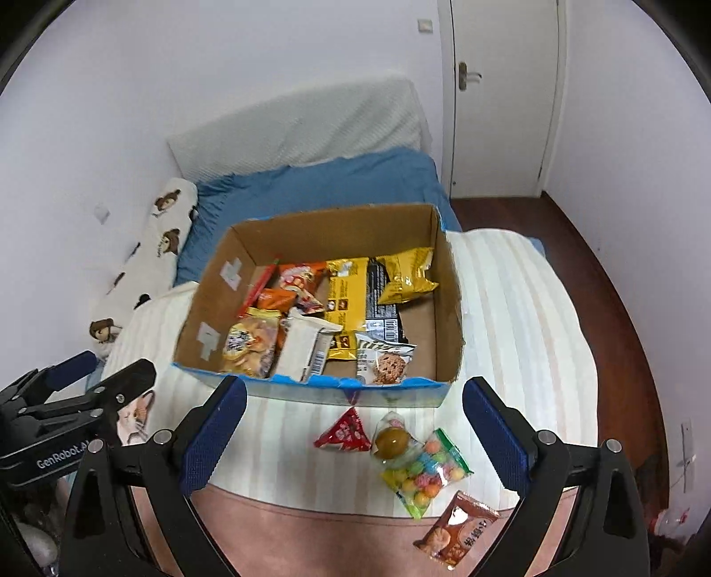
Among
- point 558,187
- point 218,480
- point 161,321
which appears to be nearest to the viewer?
point 218,480

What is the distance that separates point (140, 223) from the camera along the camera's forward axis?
1020 millimetres

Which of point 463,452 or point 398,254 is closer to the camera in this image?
point 463,452

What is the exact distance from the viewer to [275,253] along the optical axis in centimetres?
43.5

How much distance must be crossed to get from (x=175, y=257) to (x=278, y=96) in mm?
947

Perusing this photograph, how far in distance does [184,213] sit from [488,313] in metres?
1.364

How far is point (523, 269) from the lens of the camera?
41.9cm

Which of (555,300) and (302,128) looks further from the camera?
(302,128)

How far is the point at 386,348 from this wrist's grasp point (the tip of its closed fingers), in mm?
199

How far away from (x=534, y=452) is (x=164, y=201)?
5.250 feet

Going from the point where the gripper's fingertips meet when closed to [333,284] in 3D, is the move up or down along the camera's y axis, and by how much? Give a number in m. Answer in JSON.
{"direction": "up", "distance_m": 0.059}

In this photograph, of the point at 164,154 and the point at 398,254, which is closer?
the point at 398,254

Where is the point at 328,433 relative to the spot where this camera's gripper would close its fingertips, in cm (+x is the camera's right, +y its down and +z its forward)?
(-3.9, 12.3, 17.1)

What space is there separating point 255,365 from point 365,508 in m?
0.218

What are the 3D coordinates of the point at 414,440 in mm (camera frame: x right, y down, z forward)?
(64, 166, 289)

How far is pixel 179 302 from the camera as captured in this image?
1.427ft

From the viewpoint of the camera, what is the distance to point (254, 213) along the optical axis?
114.0 cm

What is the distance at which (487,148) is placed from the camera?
148.6 centimetres

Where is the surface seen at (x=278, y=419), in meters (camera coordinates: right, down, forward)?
(-0.106, 0.156, 0.324)

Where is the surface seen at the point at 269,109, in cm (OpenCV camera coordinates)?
(-47.7, -99.9, 112.1)

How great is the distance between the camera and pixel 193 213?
1.165 meters

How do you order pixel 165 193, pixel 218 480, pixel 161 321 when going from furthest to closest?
pixel 165 193
pixel 161 321
pixel 218 480

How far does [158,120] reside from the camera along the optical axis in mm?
1020

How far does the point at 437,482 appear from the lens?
0.248 meters

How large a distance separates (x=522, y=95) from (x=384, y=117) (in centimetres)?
96.9

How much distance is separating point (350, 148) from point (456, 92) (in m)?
0.731

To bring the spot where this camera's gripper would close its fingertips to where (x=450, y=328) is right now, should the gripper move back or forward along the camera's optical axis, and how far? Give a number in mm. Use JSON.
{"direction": "forward", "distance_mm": 148}
